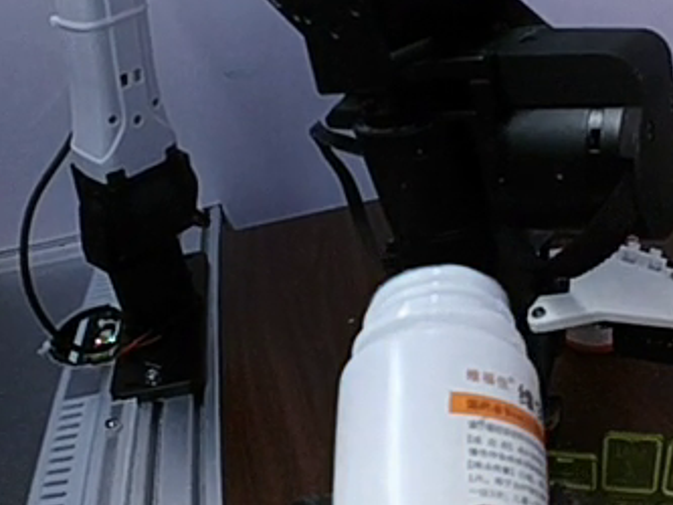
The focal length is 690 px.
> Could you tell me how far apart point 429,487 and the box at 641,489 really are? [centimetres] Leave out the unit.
26.4
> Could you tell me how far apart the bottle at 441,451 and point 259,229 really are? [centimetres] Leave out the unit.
60.7
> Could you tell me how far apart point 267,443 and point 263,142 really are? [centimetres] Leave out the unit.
38.8
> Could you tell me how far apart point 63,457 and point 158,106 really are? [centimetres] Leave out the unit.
24.6
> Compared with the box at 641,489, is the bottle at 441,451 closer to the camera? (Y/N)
Y.
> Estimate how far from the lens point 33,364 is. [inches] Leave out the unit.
20.7
